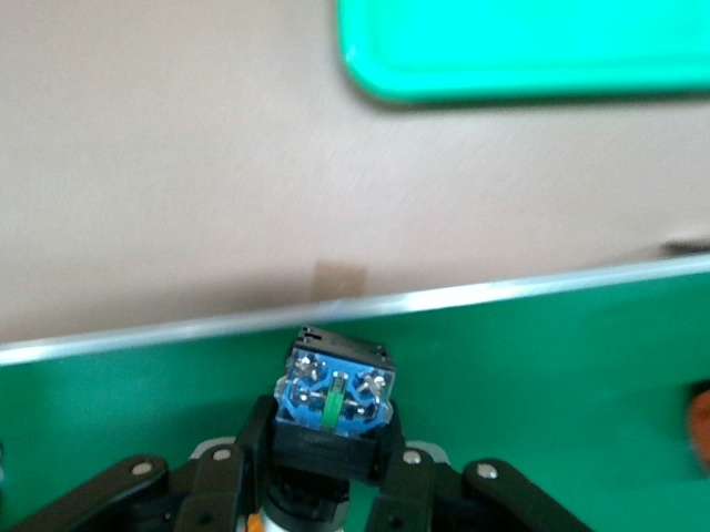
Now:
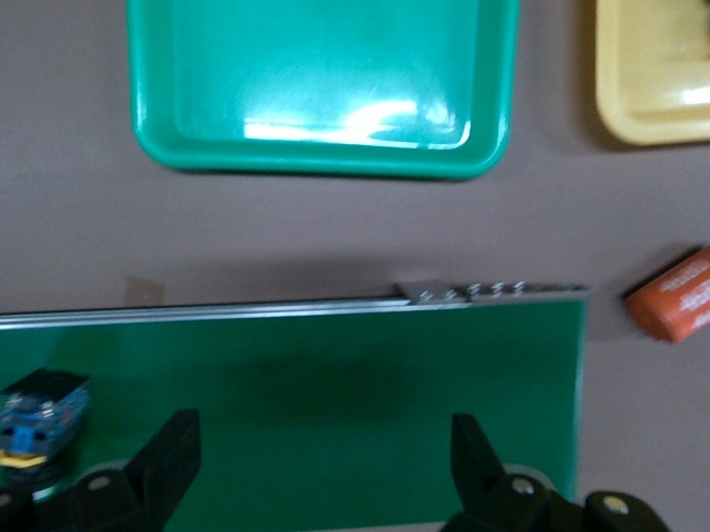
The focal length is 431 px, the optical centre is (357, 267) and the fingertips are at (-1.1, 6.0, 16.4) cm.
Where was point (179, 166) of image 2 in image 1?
[394, 101]
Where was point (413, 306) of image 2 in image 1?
out of view
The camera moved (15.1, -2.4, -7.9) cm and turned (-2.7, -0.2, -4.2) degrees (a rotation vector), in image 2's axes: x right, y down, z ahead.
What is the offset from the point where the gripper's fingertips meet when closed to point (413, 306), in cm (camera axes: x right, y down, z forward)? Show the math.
Same point in image 1: out of view, so can't triangulate
Estimated depth ≈ 26.3 cm
Right of the camera = (x - centre x) · depth / focal length = (413 - 357) · 26.3 / 431 = 3.4 cm
Down from the camera = (y - centre y) · depth / focal length = (306 - 267) · 26.3 / 431 = 2.4 cm
Offset = (right, down, depth) - fingertips = (3.4, 2.4, 26.3) - (-1.1, 6.0, 16.4) = (4.5, -3.6, 9.9) cm
Between the fingers? no
